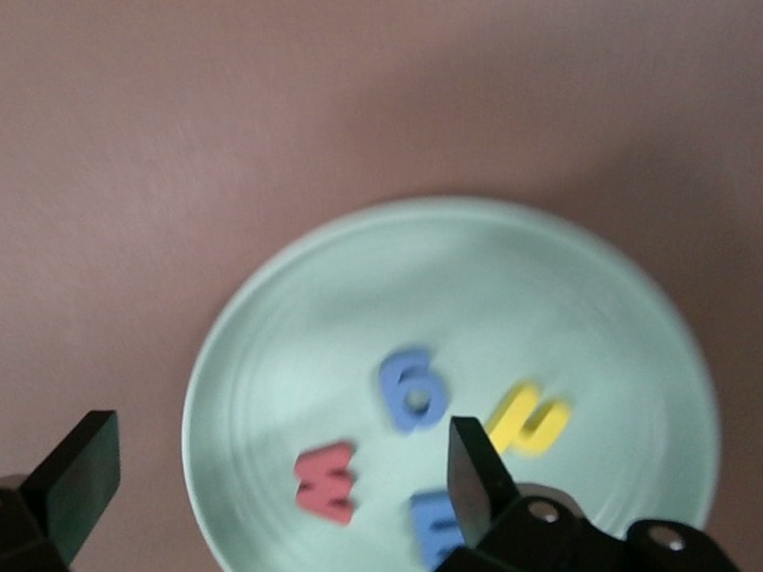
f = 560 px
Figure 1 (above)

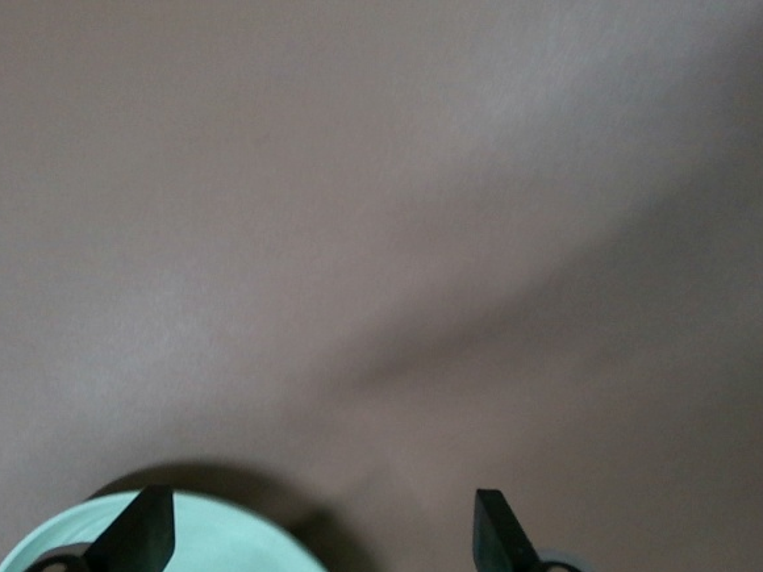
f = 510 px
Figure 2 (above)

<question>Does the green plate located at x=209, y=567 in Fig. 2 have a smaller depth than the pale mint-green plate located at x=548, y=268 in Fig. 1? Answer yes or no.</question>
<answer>No.</answer>
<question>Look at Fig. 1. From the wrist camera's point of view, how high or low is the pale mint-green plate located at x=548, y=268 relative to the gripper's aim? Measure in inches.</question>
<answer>Up: 1.7 inches.</answer>
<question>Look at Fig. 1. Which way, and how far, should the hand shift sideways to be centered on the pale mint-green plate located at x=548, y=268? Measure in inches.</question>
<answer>Right: 3.8 inches.</answer>
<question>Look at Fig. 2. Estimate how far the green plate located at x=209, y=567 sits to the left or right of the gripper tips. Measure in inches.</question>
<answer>Left: 2.6 inches.</answer>
